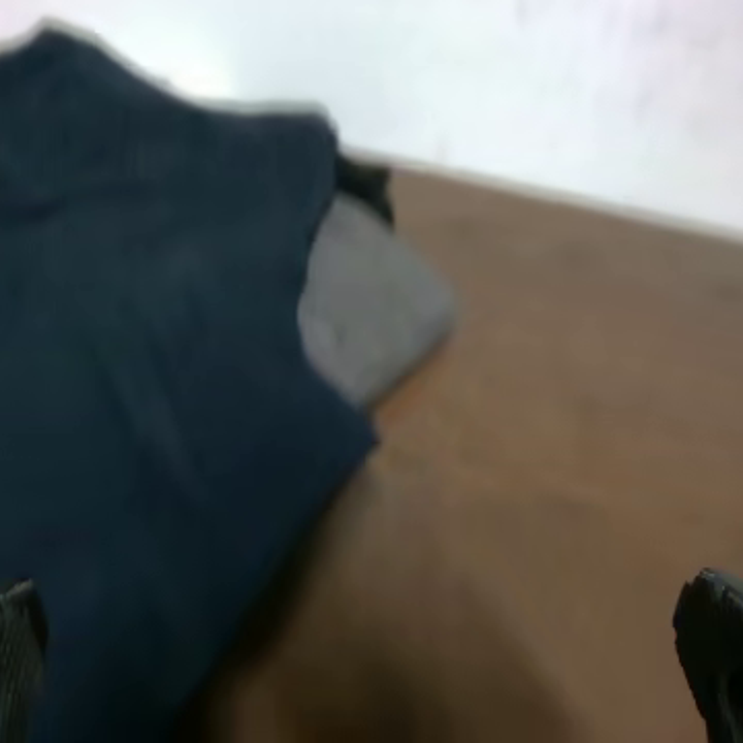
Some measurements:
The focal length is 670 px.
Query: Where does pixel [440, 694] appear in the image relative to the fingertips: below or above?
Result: Below.
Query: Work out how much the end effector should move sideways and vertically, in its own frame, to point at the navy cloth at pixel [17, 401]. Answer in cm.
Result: Left: 12.0 centimetres / down: 3.9 centimetres.
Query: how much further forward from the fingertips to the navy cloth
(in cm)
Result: 13.2 centimetres.
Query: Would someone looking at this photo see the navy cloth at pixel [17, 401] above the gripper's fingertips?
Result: Yes.
